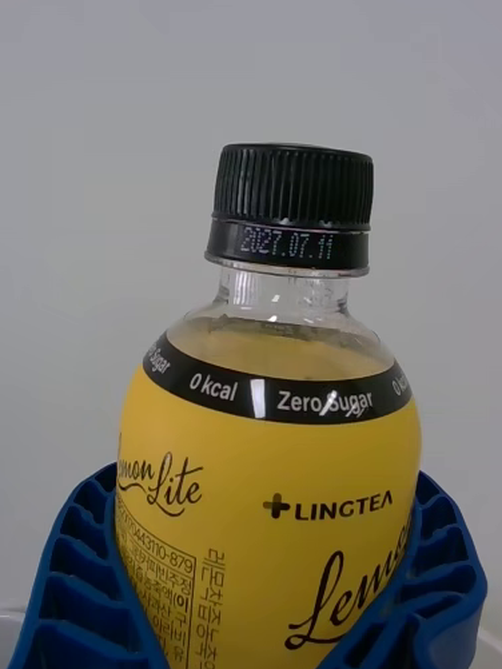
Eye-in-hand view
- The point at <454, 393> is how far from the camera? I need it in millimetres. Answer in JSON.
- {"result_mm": 292}
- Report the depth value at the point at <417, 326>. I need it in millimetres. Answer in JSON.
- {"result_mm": 284}
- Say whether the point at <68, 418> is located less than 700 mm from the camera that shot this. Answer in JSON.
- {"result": true}
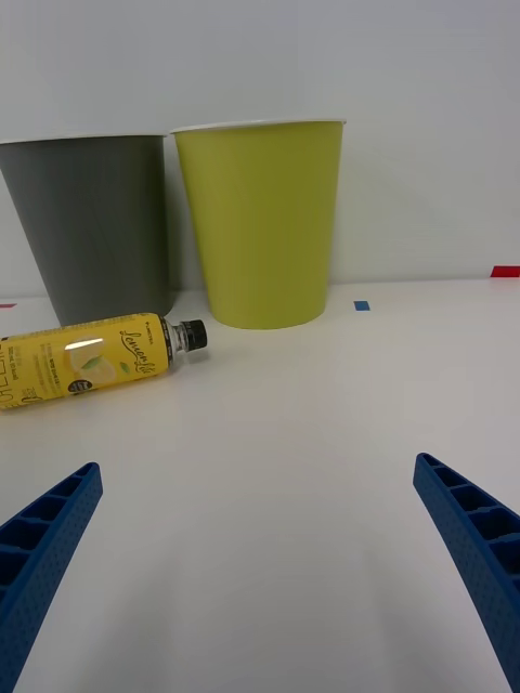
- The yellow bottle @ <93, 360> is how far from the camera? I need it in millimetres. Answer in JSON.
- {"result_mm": 383}
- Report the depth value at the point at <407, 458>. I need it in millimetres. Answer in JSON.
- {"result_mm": 300}
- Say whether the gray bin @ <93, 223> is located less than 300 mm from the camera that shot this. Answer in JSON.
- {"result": false}
